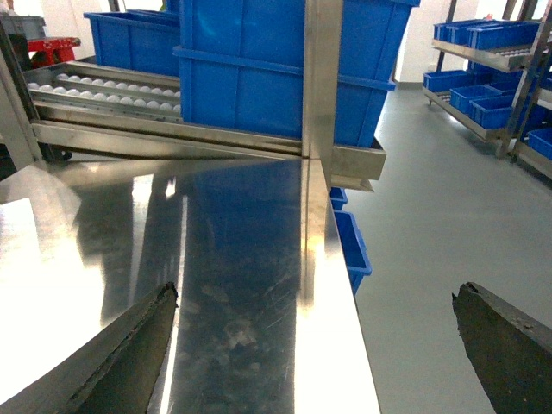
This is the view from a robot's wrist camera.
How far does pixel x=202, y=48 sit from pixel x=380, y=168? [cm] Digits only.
47.2
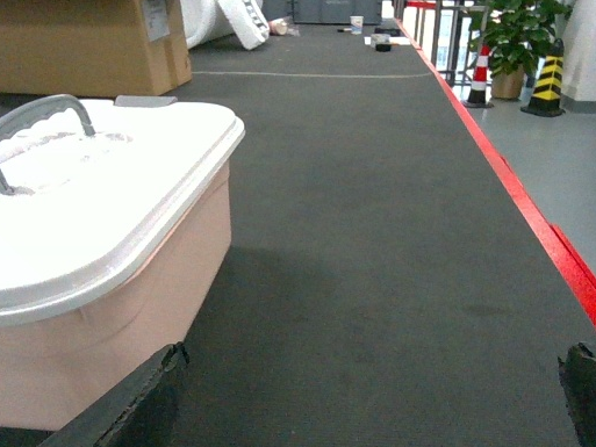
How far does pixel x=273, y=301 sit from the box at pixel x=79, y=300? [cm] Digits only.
24.9
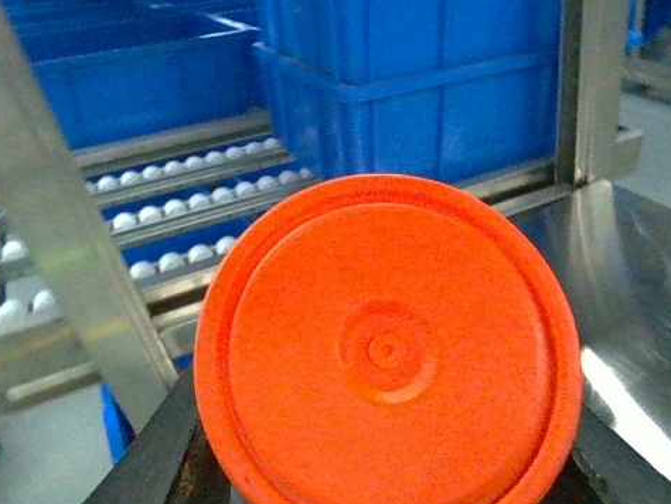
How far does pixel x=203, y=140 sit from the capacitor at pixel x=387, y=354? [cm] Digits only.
97.1
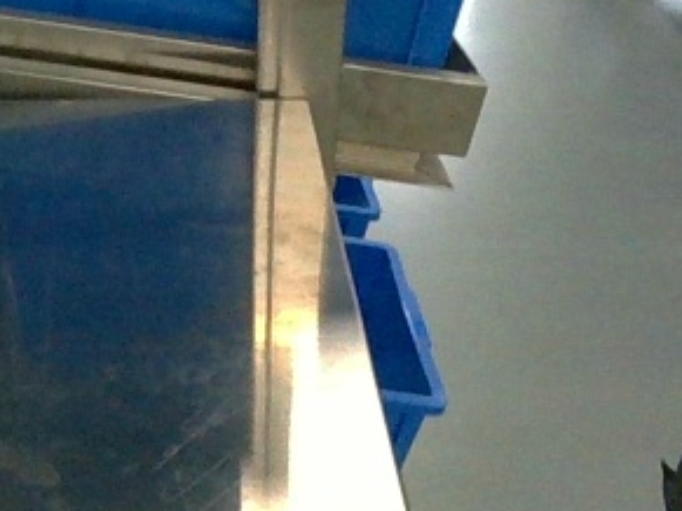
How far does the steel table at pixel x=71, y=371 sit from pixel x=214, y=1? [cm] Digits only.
44.7
